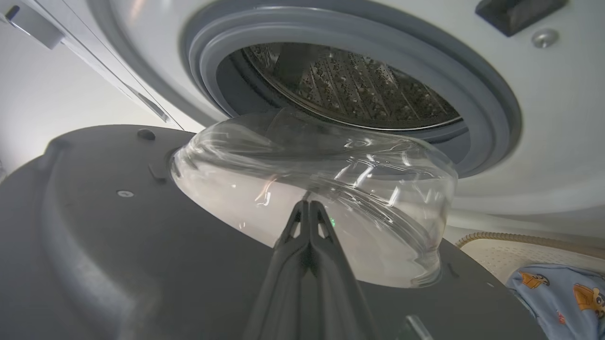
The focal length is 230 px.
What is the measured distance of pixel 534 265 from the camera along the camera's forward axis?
0.380 metres

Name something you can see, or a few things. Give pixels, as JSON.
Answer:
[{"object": "glass bowl", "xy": [377, 189]}]

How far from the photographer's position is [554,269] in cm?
34.9

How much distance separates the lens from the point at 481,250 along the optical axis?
0.415 m

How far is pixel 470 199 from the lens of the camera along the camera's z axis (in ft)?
1.029

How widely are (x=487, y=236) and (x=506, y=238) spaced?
0.028 metres

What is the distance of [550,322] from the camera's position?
0.306 m

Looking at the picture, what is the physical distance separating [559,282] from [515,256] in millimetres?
77

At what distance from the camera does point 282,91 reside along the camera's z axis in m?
0.398

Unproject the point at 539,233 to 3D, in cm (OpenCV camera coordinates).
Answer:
(31.9, 8.7, 30.2)

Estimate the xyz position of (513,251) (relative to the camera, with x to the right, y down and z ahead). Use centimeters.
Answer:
(36.6, 14.3, 39.2)

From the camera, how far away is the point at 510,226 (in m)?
0.328

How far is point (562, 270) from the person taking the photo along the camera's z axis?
336 mm
